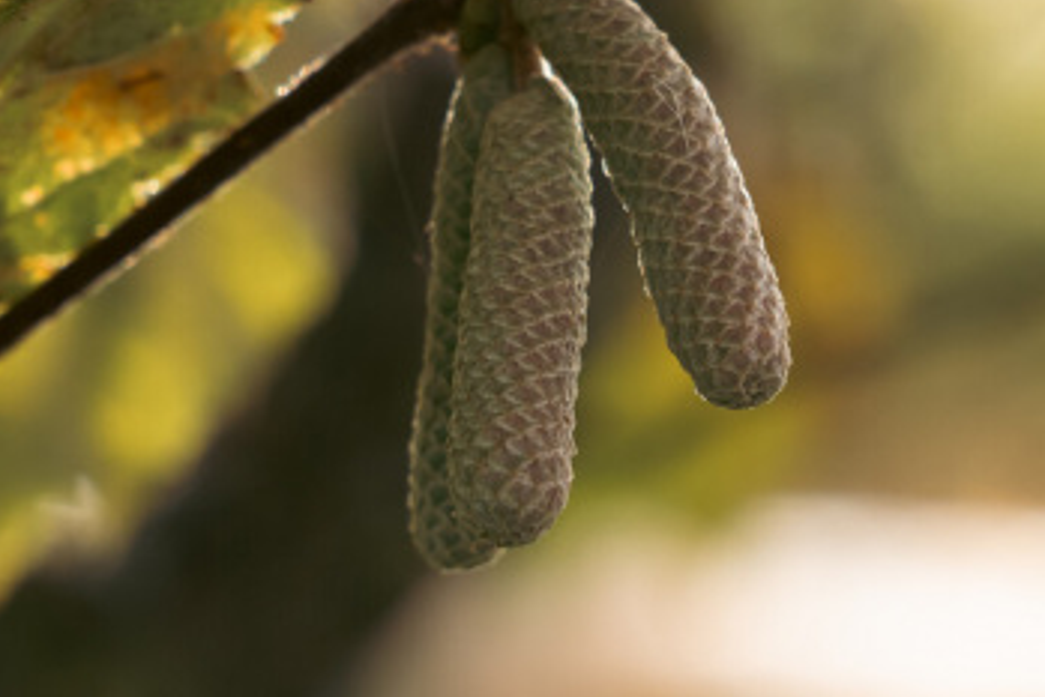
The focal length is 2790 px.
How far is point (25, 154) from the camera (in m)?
0.122
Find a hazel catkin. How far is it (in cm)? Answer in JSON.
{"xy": [444, 315], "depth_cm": 11.5}
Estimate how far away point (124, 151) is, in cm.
12.4
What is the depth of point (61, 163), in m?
0.123
